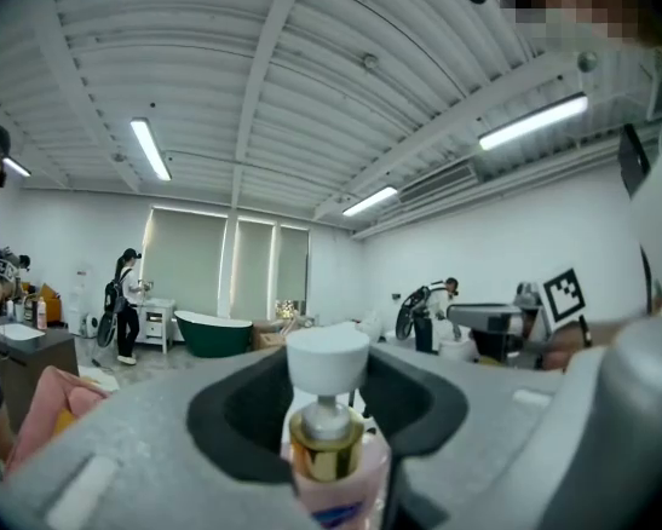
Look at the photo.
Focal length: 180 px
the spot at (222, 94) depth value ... 1253 mm
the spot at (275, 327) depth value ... 2957 mm
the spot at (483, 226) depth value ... 2586 mm
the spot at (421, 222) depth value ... 3680 mm
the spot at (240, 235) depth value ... 3650 mm
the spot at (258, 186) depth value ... 3150 mm
